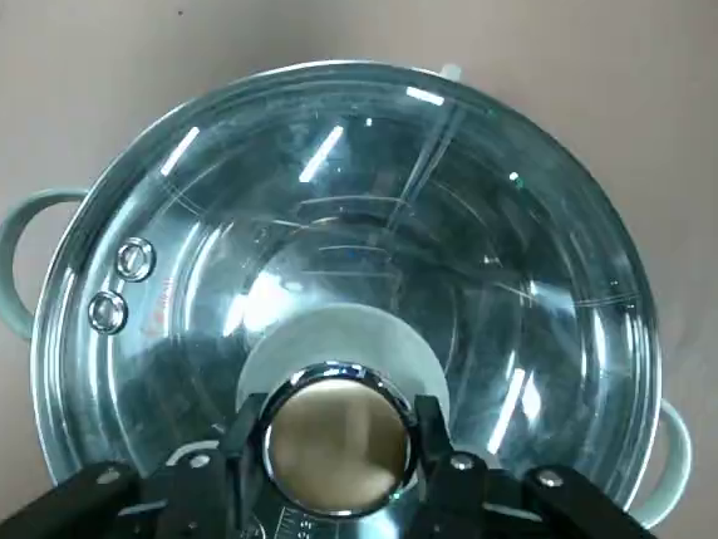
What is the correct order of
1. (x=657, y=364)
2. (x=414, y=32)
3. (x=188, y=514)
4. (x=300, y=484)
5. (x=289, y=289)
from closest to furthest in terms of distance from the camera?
(x=188, y=514) < (x=300, y=484) < (x=657, y=364) < (x=289, y=289) < (x=414, y=32)

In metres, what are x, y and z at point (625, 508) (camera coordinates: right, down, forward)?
(0.099, 0.089, 0.178)

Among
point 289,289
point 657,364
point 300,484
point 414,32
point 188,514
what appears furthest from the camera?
point 414,32

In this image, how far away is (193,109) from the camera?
0.18 metres

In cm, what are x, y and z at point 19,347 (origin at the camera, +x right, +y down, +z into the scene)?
(-23.1, 5.3, 33.6)

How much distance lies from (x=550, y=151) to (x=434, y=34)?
17.4cm

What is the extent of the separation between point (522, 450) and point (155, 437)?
0.15 meters

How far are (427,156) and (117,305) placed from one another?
0.14 m

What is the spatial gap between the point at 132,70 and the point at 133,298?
0.20 meters

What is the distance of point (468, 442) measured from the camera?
0.655 ft

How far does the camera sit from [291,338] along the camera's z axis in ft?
0.48

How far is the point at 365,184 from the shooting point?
0.21m

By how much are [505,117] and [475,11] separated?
0.17 meters

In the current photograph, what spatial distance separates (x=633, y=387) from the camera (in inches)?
7.01

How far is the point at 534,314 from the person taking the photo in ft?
0.64

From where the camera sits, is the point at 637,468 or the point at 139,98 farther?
the point at 139,98

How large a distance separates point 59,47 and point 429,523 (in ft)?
1.21

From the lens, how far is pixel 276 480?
0.12 meters

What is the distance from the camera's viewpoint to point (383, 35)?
1.023ft

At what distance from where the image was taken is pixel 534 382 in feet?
0.64

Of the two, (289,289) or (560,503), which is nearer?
(560,503)

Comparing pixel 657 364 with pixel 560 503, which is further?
pixel 657 364

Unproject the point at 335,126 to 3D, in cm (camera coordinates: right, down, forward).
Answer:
(-0.9, -5.5, 18.8)
